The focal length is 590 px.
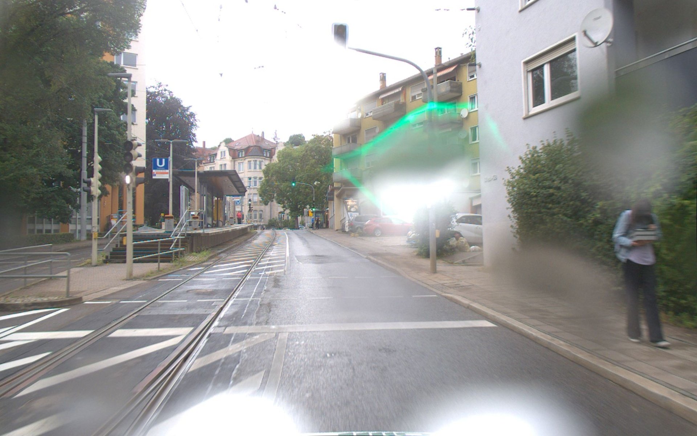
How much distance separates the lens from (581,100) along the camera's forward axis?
521 inches

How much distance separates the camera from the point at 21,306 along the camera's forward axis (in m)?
10.0

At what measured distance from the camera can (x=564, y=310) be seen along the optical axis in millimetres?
8948

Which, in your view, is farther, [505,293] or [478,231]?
[478,231]

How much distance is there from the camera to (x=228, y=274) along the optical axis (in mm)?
16392

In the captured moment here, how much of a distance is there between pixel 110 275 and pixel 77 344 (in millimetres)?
9635

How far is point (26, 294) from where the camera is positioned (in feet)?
40.4

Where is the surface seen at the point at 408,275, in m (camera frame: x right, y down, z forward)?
(1.43, 1.54, 15.33)

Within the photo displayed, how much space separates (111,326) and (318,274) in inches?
309

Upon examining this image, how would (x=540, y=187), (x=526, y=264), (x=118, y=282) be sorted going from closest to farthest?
(x=540, y=187)
(x=526, y=264)
(x=118, y=282)

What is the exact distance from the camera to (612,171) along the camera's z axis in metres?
9.82

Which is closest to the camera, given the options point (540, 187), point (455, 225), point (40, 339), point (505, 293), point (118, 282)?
point (40, 339)

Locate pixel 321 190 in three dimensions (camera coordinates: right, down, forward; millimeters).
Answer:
(-4515, -3025, 79662)

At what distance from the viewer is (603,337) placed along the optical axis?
22.7ft

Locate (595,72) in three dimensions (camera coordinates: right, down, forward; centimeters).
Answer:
(539, -302, 1309)

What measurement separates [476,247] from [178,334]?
16.1 meters

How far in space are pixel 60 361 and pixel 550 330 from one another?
19.1ft

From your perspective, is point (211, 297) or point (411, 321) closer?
point (411, 321)

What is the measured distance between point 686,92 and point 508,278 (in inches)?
207

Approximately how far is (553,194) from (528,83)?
4955 millimetres

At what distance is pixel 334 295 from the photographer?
11.5 metres

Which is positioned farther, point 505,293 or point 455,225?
point 455,225

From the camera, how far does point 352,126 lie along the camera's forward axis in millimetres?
66499
